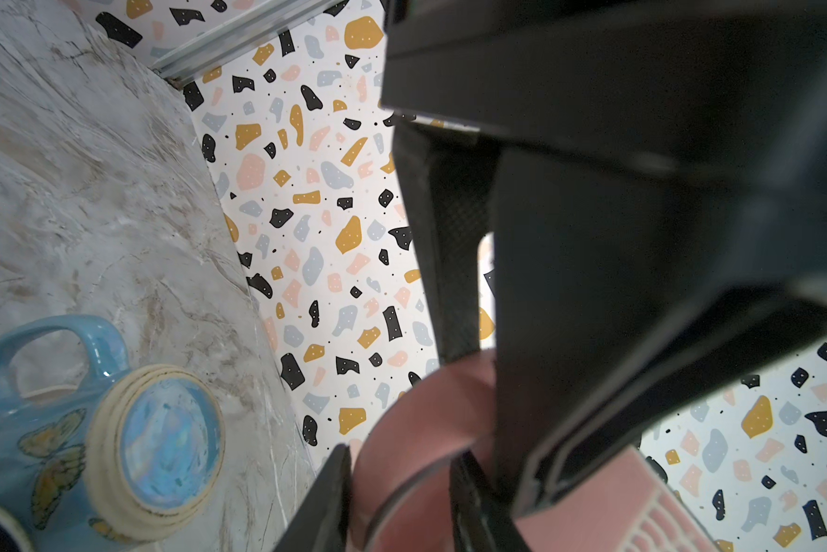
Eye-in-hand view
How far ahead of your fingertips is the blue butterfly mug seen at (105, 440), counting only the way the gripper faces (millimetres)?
The blue butterfly mug seen at (105, 440) is 38 millimeters ahead.
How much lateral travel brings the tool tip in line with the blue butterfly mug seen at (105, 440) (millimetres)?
My estimate is 134 millimeters to the left.
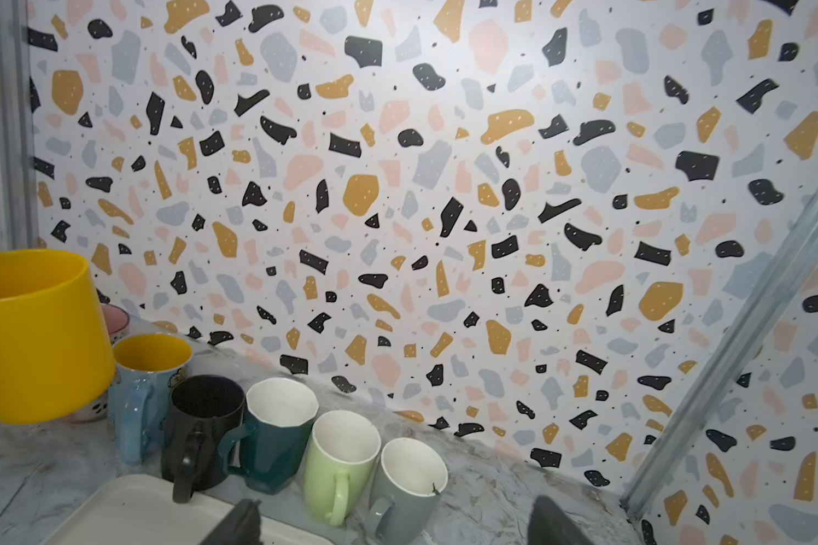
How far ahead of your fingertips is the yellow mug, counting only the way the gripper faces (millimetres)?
The yellow mug is 134 millimeters ahead.
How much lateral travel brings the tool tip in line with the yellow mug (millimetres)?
My estimate is 229 millimeters to the left.
